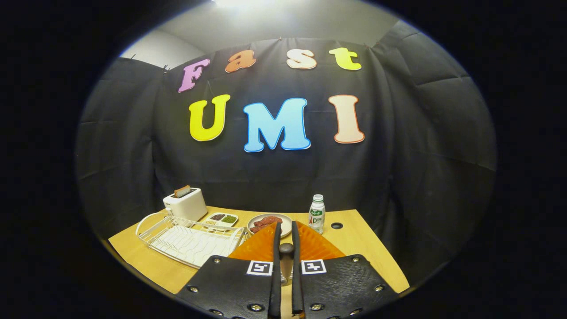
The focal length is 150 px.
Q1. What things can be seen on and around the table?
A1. There is a white toaster, a white wire rack, a plate of food, a bottle, a gripper and a dark curtain with colorful letters.

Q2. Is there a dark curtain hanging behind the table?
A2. Yes, a dark curtain hangs behind the table.

Q3. I want the one farther from the camera, the spot at pixel x=169, y=139 or the spot at pixel x=347, y=70.
A3. The spot at pixel x=169, y=139

Q4. What's the depth to the small square marker seen at x=259, y=267?
A4. 57 millimeters

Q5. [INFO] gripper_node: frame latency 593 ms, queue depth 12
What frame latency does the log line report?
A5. 593 ms

Q6. Quick one: depth of the spot at pixel x=281, y=206?
A6. 771 millimeters

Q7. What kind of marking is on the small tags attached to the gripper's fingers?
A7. They have black-and-white square patterns, like fiducial markers.

